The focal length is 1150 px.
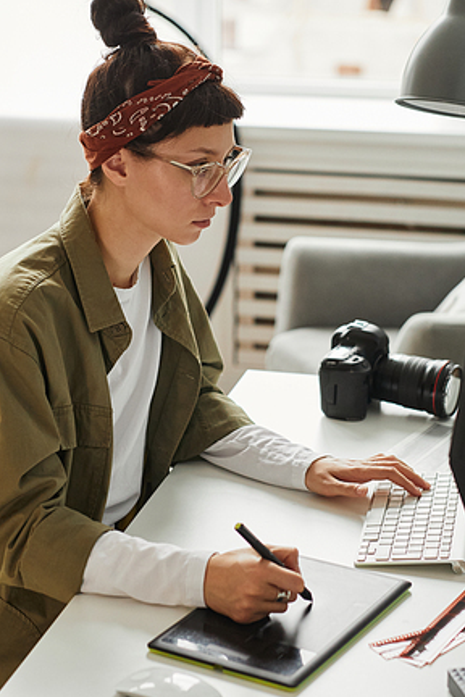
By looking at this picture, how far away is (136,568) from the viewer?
1.12m

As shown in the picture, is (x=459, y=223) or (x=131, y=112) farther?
(x=459, y=223)

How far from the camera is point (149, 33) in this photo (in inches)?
53.4

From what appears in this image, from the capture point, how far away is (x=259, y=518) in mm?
1340

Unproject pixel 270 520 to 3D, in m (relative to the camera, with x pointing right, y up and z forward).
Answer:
(0.04, -0.20, 1.34)

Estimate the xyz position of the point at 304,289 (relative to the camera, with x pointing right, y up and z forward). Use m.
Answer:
(0.18, 0.15, 2.82)

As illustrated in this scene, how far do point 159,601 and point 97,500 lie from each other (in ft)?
0.87

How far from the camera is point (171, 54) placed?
4.42ft

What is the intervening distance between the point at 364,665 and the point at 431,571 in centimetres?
21

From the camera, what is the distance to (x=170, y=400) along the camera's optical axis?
4.95 ft

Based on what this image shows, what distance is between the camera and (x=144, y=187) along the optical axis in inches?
53.0

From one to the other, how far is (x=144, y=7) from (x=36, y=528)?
25.6 inches

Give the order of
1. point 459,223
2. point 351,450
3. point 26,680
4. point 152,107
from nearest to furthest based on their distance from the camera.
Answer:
point 26,680 → point 152,107 → point 351,450 → point 459,223

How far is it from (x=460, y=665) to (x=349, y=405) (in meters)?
0.67

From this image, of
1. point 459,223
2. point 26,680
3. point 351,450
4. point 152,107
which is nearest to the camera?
point 26,680

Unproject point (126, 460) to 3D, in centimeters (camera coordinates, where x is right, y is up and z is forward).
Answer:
(-13, -14, 147)

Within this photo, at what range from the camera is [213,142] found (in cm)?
136

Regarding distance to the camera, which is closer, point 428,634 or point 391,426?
point 428,634

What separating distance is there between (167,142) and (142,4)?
186 mm

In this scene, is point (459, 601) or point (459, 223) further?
point (459, 223)

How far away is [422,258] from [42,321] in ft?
5.52

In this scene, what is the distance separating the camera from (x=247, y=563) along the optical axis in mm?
1092

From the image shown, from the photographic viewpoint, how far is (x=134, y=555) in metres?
1.13
